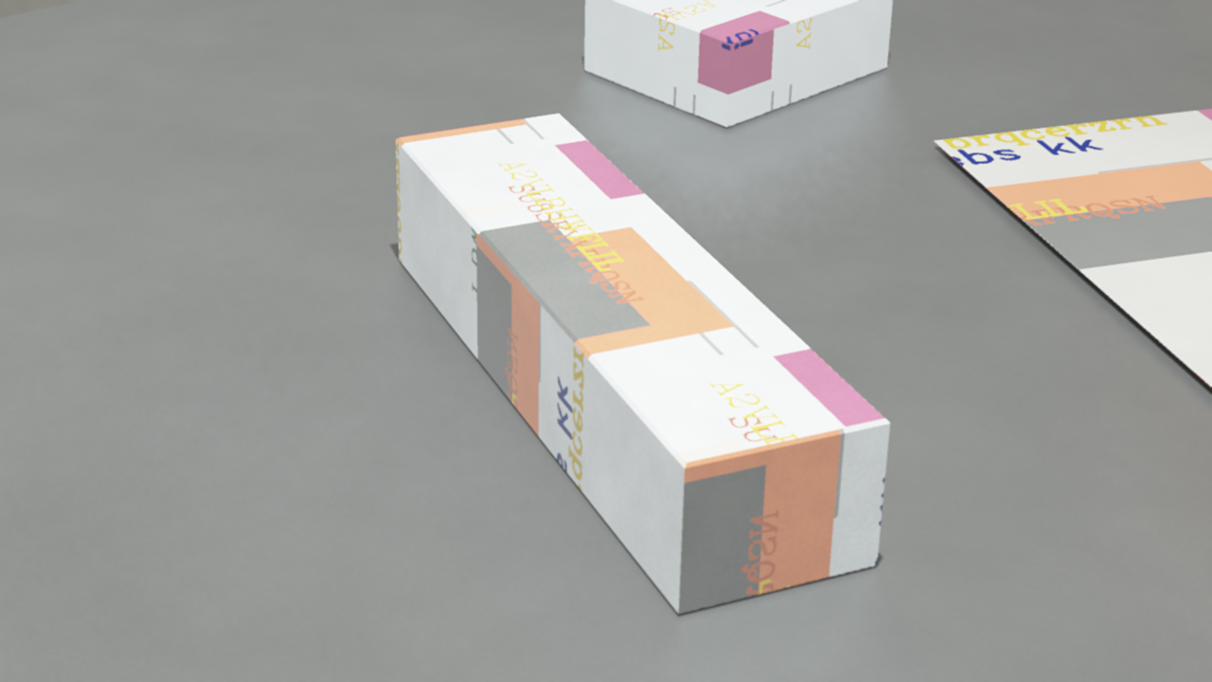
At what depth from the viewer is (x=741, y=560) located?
17.78 inches

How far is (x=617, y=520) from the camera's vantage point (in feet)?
1.55

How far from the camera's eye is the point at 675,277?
1.663 ft

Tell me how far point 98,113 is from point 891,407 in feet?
0.95

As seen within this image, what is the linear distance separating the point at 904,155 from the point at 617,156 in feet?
0.29

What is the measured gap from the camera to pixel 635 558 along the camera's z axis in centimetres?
46.8

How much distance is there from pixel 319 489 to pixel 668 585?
89 millimetres

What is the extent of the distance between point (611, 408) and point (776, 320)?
4.8 cm

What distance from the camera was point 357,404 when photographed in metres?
0.53

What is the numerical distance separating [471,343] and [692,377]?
9.8 centimetres

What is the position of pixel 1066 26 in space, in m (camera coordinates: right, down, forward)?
(0.162, -0.111, 0.767)

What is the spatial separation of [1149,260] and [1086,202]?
39 mm

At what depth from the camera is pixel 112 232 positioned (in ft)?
1.99

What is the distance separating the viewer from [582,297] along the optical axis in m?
0.50

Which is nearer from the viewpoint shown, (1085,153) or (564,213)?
(564,213)

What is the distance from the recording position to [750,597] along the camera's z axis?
1.503 ft

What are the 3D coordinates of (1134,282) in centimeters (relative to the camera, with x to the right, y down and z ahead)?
(14.2, -1.6, 58.6)

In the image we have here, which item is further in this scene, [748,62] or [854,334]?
[748,62]

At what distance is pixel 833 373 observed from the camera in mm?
468

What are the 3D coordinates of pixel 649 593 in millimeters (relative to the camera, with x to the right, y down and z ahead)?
(9, 53, 459)

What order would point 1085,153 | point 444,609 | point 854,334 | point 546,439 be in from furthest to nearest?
point 1085,153 > point 854,334 > point 546,439 > point 444,609

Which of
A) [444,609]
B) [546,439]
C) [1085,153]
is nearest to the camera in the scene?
[444,609]
